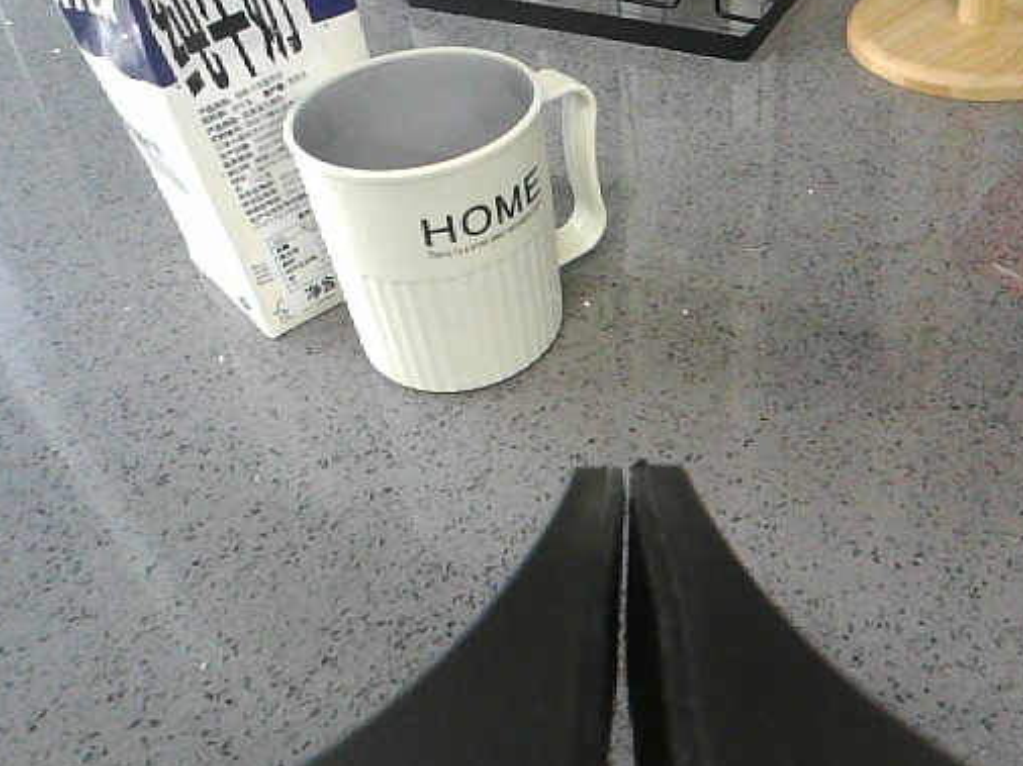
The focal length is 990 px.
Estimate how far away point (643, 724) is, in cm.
8.7
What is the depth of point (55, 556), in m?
0.314
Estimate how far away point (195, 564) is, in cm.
30.8
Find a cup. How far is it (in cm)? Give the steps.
Location: (419, 146)
Endpoints: (416, 52), (530, 363)
Apparent span = sqrt((530 - 416)^2 + (363 - 52)^2) = 331 px
Actual span: about 12.0 cm
Depth = focal length * actual span / apparent span = 990 * 12.0 / 331 = 35.9 cm
